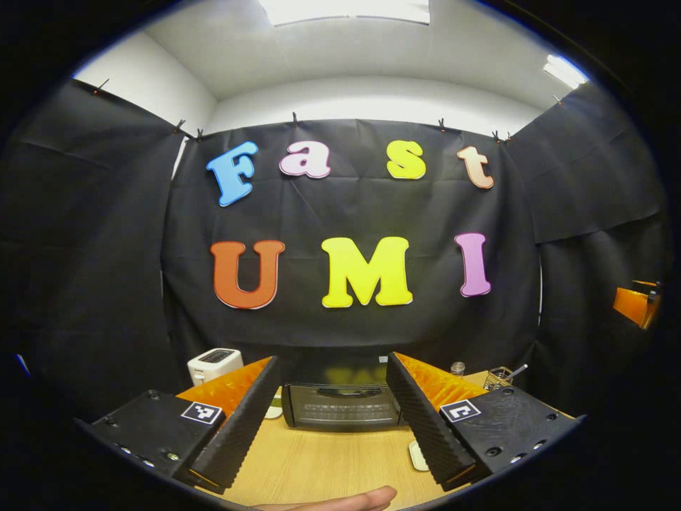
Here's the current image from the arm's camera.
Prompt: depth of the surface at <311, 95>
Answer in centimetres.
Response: 105.4

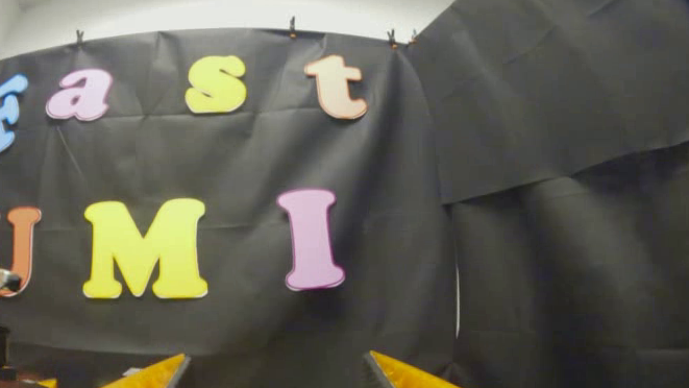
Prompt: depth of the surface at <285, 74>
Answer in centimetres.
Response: 102.3

